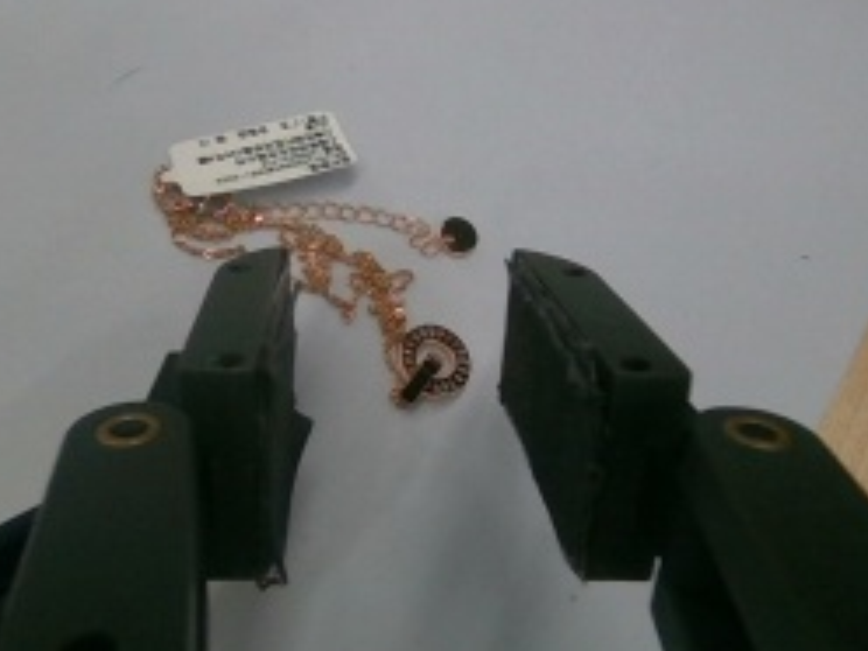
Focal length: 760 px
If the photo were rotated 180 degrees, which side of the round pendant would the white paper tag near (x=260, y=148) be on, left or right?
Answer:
Right.
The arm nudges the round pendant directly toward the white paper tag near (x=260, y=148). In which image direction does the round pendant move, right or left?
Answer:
Left.
